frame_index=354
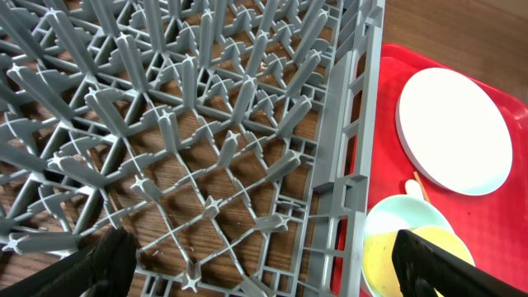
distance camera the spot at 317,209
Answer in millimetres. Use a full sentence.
Seen from the camera, the spot at 317,209 lies at a depth of 285 millimeters.
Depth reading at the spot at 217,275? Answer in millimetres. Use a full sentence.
The spot at 217,275 appears at a camera distance of 257 millimeters.
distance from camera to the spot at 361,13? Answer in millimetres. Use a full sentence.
The camera sees the spot at 361,13 at a depth of 314 millimeters.
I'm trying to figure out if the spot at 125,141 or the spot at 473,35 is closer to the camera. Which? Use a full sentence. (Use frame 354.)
Looking at the spot at 125,141 and the spot at 473,35, what sits nearer the lens is the spot at 125,141.
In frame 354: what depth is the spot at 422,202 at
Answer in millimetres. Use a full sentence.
Along the camera's viewing axis, the spot at 422,202 is 280 millimeters out.
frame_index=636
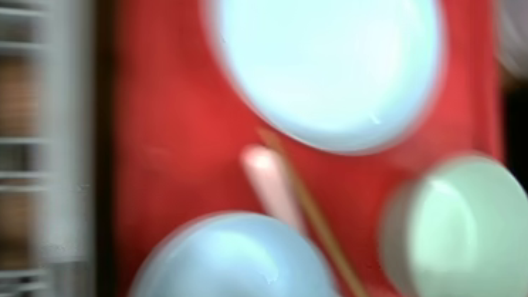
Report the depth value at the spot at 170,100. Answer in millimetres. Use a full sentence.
The image puts the spot at 170,100 at a depth of 289 millimeters.
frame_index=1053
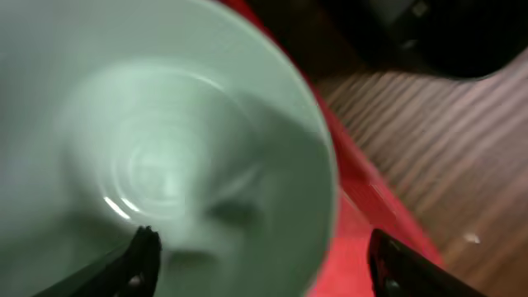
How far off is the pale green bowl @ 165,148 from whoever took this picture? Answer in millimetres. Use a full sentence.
The image puts the pale green bowl @ 165,148 at a depth of 119 millimeters.
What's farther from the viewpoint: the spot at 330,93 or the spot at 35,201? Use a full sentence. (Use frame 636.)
Between the spot at 330,93 and the spot at 35,201, the object deeper in the scene is the spot at 330,93.
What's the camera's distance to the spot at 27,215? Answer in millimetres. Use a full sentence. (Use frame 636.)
The spot at 27,215 has a depth from the camera of 245 millimeters.
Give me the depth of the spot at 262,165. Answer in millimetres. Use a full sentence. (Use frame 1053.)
Judging by eye, the spot at 262,165 is 119 millimeters from the camera.
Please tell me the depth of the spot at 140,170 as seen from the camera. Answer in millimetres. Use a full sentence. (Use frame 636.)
In camera coordinates, the spot at 140,170 has a depth of 274 millimeters.
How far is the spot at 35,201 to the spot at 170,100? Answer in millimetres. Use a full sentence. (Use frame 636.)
The spot at 170,100 lies at a distance from the spot at 35,201 of about 101 millimeters.
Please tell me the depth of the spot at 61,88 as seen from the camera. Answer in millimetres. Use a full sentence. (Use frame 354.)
Measured from the camera, the spot at 61,88 is 266 millimeters away.
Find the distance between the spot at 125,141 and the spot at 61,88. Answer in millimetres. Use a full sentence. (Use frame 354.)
Taking depth into account, the spot at 125,141 and the spot at 61,88 are 86 millimeters apart.
